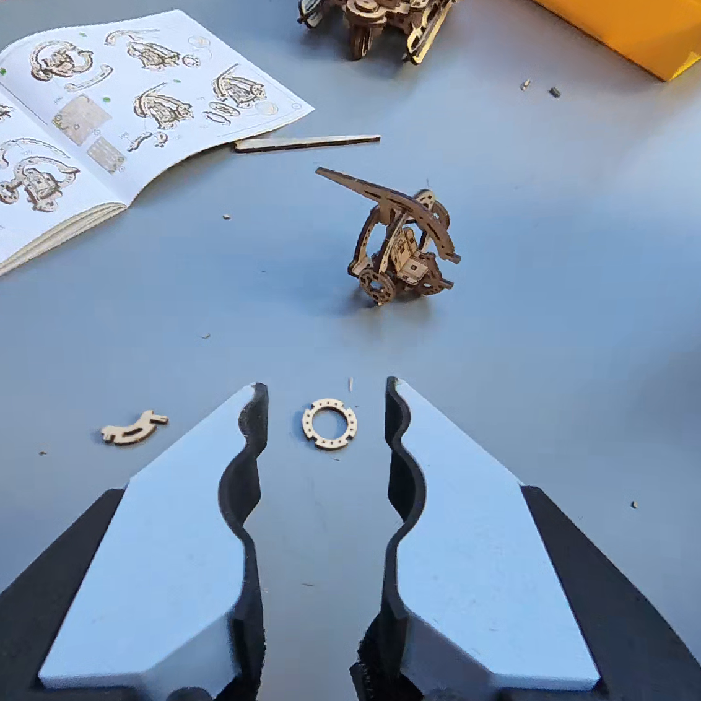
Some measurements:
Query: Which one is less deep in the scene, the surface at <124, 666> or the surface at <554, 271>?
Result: The surface at <124, 666>, it seems.
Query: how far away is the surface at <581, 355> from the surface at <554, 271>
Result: approx 6.0cm
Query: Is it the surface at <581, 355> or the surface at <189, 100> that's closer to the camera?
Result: Pretty sure it's the surface at <581, 355>.
